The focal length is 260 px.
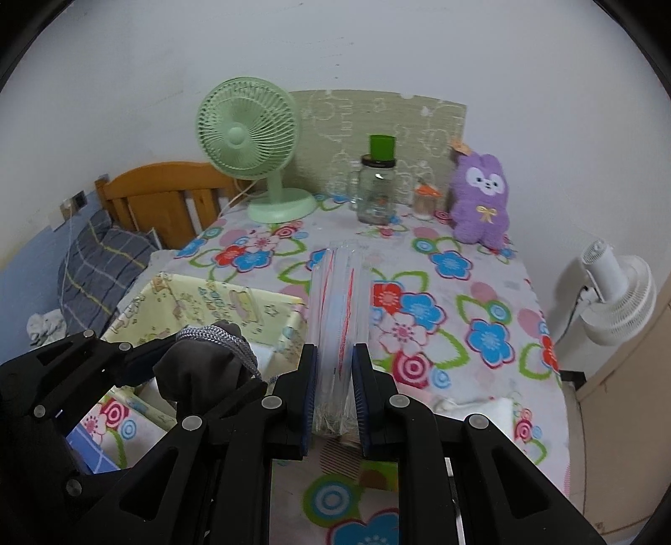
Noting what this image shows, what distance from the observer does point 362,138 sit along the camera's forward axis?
0.54 metres

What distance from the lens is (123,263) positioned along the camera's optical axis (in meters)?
0.72

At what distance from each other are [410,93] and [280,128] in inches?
12.27

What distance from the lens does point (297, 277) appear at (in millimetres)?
409

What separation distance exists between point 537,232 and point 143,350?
812 millimetres

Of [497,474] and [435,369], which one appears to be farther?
[435,369]

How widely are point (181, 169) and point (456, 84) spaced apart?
81.8 cm

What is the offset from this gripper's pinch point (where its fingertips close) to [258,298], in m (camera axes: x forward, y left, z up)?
(0.113, 0.074, 0.026)

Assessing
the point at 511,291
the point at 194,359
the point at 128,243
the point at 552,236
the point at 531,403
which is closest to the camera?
the point at 194,359

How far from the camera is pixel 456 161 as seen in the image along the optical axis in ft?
1.68

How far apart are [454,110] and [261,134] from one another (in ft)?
1.38

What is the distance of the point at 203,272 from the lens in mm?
425

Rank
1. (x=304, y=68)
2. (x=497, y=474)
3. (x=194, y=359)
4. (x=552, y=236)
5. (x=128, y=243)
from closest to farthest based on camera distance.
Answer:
(x=497, y=474) → (x=194, y=359) → (x=304, y=68) → (x=552, y=236) → (x=128, y=243)

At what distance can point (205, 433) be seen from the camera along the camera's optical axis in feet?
0.21

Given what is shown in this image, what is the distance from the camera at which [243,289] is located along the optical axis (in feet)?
0.80

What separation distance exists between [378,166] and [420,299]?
26.2 cm

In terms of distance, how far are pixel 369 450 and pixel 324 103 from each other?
0.66 meters

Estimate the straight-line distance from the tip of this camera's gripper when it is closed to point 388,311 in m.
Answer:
0.23

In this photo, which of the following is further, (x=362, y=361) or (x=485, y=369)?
(x=485, y=369)

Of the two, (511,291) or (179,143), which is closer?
(511,291)

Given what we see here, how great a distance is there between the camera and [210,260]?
45.0 centimetres

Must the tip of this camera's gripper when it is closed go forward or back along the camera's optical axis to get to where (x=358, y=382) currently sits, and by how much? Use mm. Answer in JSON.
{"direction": "back", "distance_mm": 36}

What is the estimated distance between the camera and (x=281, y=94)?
1.117 ft

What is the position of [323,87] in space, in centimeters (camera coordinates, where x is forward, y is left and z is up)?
(47.5, 2.2, 47.1)

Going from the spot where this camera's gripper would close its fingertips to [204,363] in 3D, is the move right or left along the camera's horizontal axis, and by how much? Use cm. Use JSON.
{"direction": "left", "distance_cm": 5.6}

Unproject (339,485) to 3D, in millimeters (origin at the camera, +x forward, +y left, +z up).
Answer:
(188, -5, -183)

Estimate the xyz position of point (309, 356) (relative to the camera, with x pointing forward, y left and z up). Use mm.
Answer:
(107, 10, -30)
